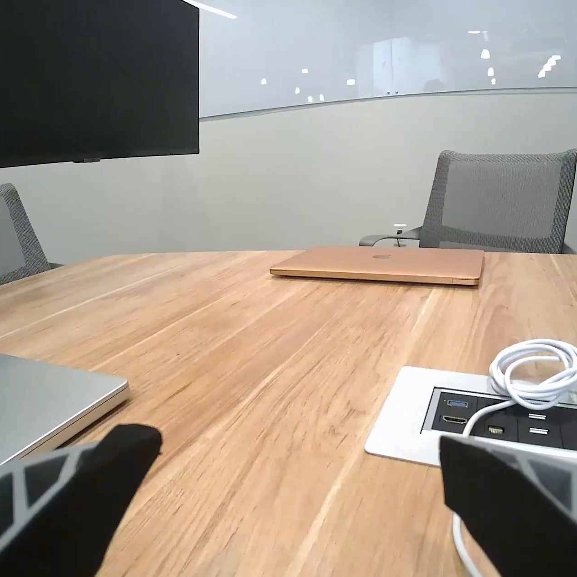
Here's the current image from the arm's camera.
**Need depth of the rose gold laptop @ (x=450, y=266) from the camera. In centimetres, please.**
62.1

